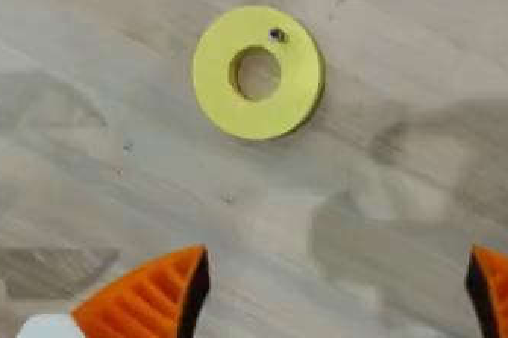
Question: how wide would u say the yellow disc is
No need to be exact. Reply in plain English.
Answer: I'd put it at 4 in.

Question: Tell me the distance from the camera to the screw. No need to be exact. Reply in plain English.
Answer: Somewhere near 14 in.

